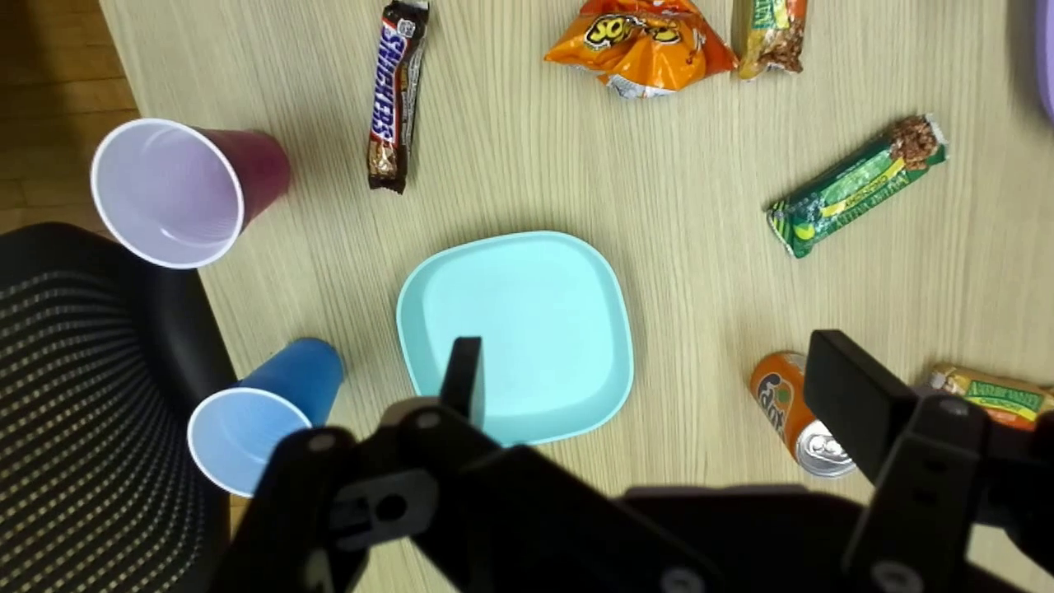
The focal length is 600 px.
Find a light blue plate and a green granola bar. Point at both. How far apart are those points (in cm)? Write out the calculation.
Light blue plate: at (521, 291), depth ≈ 50.7 cm
Green granola bar: at (898, 157), depth ≈ 44.1 cm
Difference in the image plane ≈ 29.3 cm
Depth difference = 50.7 − 44.1 = 6.6 cm
Distance = √(difference in the image plane² + depth difference²) = √(29.3² + 6.6²) = 30.0 cm
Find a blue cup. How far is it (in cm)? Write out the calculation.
Pixel: (265, 406)
Edge pixels: (203, 472), (330, 346)
Apparent span = √((330 − 203)² + (472 − 346)²) = 179 px
Real span ≈ 13.6 cm
Distance = focal length × real span / apparent span = 600 × 13.6 / 179 = 45.6 cm
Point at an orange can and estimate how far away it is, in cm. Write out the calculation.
Pixel: (777, 380)
Edge pixels: (768, 355), (825, 477)
Apparent span = √((825 − 768)² + (477 − 355)²) = 135 px
Real span ≈ 11.0 cm
Distance = focal length × real span / apparent span = 600 × 11.0 / 135 = 48.9 cm
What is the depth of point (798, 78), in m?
0.449
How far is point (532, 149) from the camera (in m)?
0.470
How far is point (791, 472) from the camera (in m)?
0.560
